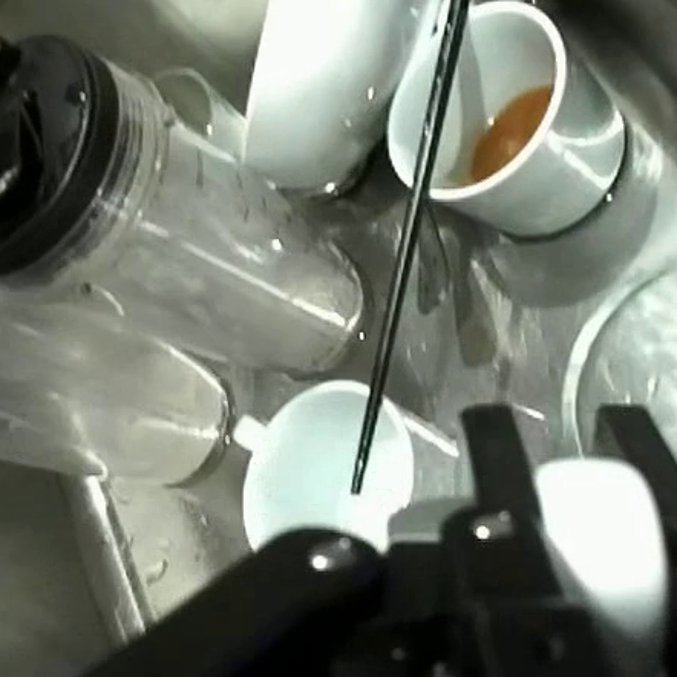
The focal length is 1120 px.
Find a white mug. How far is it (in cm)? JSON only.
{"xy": [532, 199], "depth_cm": 46.3}
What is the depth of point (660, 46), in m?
0.347
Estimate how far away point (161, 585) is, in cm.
59.7
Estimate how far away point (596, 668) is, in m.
0.096
